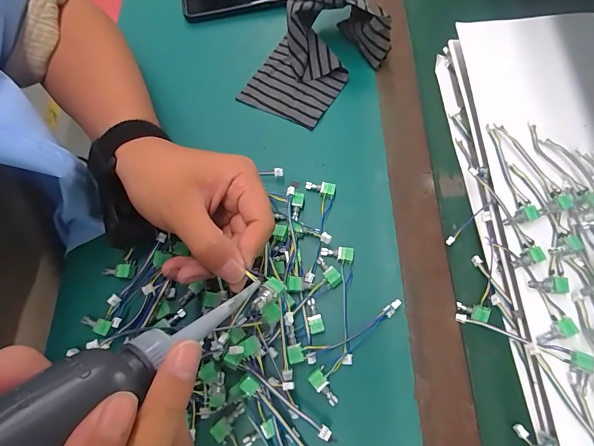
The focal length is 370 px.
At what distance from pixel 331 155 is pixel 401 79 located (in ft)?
0.403

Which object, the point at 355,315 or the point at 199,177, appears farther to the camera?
the point at 355,315

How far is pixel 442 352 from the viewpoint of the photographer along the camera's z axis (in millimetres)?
296

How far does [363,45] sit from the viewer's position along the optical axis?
0.381 metres

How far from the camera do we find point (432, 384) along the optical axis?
288mm

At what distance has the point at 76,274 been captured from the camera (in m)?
0.342

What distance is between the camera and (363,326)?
0.982ft

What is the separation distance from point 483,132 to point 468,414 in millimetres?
239

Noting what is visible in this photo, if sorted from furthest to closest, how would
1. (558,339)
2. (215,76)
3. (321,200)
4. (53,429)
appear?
(215,76) > (321,200) > (558,339) > (53,429)

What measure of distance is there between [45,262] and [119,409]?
27.4cm

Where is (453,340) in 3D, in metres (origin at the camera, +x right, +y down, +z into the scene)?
(0.130, 0.096, 0.298)

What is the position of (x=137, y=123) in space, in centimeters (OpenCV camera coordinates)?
(-12.3, -7.7, 28.6)

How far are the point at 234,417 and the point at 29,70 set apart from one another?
34.8 cm

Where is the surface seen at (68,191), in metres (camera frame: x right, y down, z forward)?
(-0.163, -0.023, 0.271)

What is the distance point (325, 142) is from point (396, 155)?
0.073 metres

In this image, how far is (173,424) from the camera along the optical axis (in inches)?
5.96

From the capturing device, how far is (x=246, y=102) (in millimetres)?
393

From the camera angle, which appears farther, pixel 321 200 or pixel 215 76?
pixel 215 76

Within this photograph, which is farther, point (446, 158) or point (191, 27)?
point (191, 27)

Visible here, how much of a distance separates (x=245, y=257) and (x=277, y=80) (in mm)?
237

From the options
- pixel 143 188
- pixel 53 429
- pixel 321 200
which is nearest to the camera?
pixel 53 429

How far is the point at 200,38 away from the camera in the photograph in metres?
0.435

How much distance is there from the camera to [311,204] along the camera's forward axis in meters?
0.348
